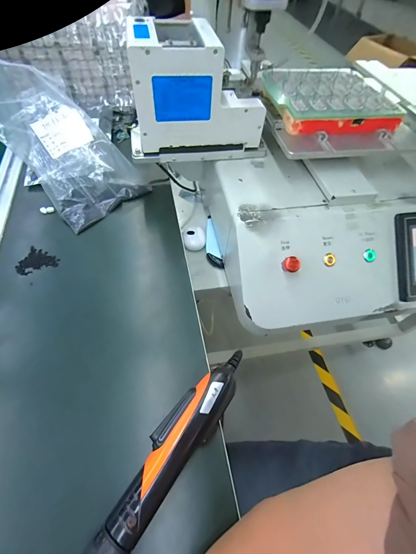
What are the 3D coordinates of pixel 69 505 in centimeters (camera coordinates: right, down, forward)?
(-27.2, 44.7, 51.7)

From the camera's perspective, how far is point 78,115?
1.496 ft

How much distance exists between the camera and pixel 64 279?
2.315 feet

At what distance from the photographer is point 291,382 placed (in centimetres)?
104.8

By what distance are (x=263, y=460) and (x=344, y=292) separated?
0.300 metres

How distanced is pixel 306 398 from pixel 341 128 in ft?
3.082

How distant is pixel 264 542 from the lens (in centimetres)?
20.1

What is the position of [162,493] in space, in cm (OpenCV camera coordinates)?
(-4.3, 20.7, 25.2)

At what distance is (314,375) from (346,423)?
0.187 m

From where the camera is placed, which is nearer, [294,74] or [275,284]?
[275,284]

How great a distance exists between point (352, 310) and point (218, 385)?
0.258 m

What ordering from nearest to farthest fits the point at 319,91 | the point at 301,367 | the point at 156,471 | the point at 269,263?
the point at 156,471, the point at 269,263, the point at 319,91, the point at 301,367

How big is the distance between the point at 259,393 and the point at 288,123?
922 mm

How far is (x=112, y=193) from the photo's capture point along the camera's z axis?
1.616 feet

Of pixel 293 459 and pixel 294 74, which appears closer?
pixel 293 459

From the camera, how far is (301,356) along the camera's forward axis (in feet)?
3.537

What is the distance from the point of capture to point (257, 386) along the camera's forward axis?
3.385ft

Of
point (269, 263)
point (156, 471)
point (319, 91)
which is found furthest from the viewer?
point (319, 91)

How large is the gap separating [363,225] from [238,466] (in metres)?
0.427

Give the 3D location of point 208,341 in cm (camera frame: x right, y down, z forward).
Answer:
(0.2, 24.5, 100.0)

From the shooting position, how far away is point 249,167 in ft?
1.530

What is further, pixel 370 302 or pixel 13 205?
pixel 13 205

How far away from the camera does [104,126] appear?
1.992ft
